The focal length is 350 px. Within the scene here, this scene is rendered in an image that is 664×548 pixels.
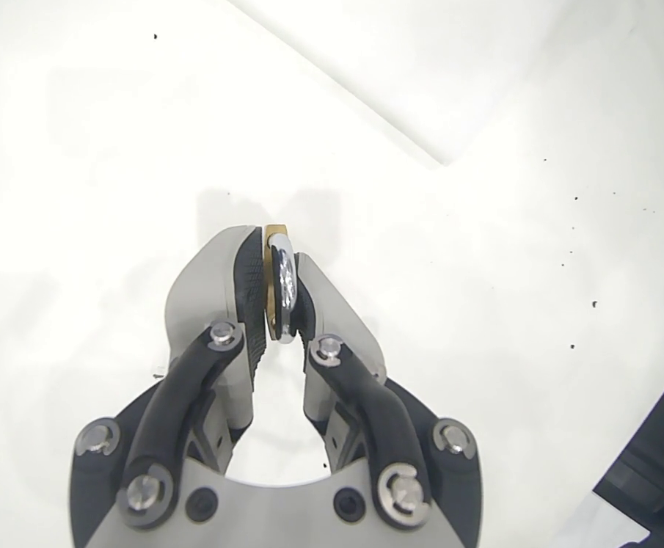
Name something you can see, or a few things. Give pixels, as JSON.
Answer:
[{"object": "small brass lock", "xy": [270, 295]}]

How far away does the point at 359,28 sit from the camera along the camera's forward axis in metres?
0.16

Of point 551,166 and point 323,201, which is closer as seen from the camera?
point 323,201

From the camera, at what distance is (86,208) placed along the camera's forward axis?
14.7 centimetres

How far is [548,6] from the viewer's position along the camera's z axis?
0.18m

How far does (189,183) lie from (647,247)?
0.26 meters

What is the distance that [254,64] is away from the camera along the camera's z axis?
0.15m

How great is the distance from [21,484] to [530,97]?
1.084 ft

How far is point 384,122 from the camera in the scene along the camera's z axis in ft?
0.56

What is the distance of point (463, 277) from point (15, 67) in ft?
0.78

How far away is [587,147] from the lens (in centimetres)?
19.7

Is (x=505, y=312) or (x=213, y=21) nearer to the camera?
(x=213, y=21)

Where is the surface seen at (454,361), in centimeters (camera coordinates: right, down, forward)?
(6.5, 4.7, 19.9)

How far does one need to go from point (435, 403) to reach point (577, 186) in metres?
0.14

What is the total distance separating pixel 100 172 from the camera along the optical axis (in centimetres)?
14.6

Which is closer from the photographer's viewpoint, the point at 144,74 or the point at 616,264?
the point at 144,74

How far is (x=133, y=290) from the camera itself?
15.7 centimetres

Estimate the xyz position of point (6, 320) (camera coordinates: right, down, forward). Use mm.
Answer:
(-156, 23, 145)
